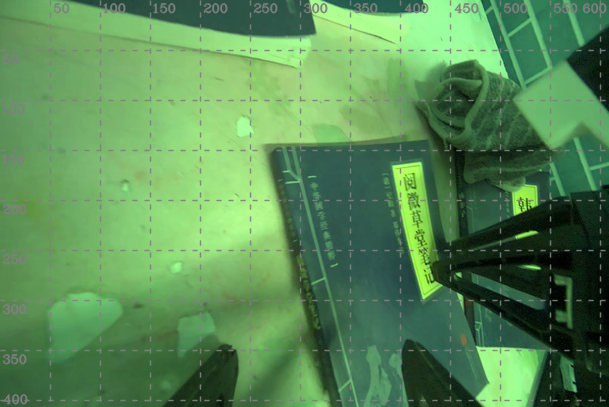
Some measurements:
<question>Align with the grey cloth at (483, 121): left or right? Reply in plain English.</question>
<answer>The lateral correction needed for the grey cloth at (483, 121) is to the right.</answer>
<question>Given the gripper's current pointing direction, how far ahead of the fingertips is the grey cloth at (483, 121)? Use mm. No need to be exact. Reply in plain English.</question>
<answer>Depth-wise, along the approach, the grey cloth at (483, 121) lies in front of the fingers by 155mm.</answer>
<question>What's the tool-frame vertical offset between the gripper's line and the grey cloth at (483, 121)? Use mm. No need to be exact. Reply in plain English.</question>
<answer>Viewed through the wrist-mounted camera, the grey cloth at (483, 121) is displaced vertically from the gripper's boresight by 66mm up.</answer>
